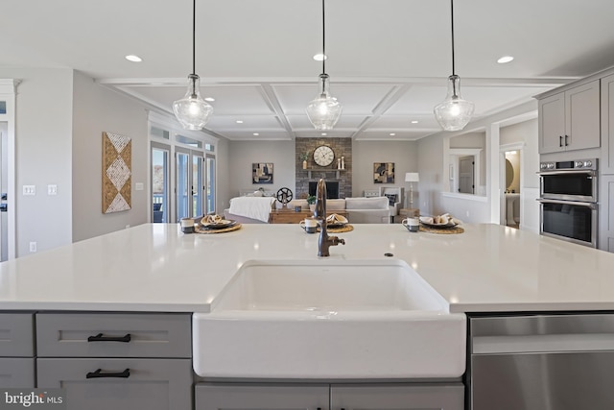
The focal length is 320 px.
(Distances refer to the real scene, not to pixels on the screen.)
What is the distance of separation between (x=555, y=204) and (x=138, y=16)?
471cm

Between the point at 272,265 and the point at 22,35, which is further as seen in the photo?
the point at 22,35

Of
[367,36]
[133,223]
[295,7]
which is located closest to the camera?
[295,7]

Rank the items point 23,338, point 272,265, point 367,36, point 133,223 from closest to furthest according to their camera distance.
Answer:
point 23,338
point 272,265
point 367,36
point 133,223

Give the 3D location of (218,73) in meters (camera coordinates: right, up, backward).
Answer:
(-1.10, 1.63, -3.90)

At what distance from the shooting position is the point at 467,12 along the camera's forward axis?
2506 millimetres

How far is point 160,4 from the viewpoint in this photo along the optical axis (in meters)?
2.41

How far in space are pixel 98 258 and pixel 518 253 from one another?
1820 millimetres

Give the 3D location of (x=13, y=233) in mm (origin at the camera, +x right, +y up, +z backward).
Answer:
(-3530, -347, -3803)

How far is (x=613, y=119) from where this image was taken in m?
3.03

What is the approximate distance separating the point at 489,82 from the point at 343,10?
2666mm

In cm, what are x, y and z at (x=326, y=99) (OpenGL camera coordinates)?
(14, 76, -226)

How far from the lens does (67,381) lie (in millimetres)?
844

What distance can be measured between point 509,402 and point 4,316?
1.35 meters

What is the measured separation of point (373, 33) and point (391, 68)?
0.98 meters

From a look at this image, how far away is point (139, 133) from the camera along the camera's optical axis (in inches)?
206

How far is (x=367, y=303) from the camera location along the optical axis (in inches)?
51.7

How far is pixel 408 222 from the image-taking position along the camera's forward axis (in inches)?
80.6

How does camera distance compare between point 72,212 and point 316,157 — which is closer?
point 72,212

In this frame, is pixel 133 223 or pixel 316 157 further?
pixel 316 157

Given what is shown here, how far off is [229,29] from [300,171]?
6.97 m

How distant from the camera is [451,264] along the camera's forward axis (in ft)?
3.98

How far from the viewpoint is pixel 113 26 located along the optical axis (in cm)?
275
